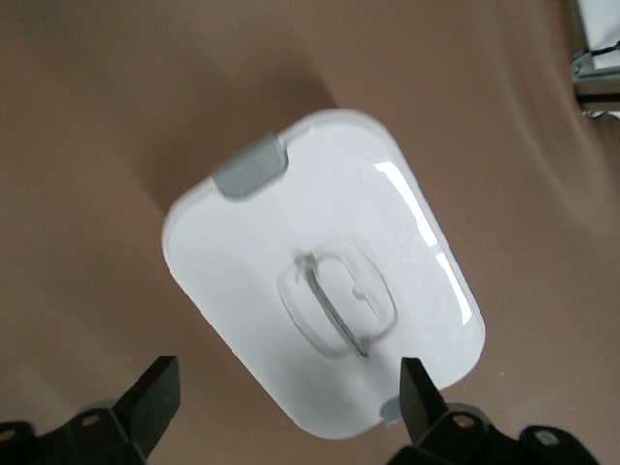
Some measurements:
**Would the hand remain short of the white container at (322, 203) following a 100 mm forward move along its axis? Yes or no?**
Yes

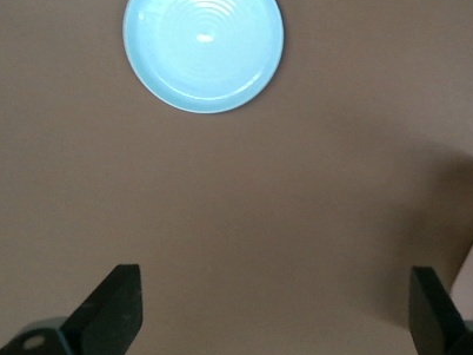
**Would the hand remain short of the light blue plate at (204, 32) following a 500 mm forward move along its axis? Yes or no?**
No

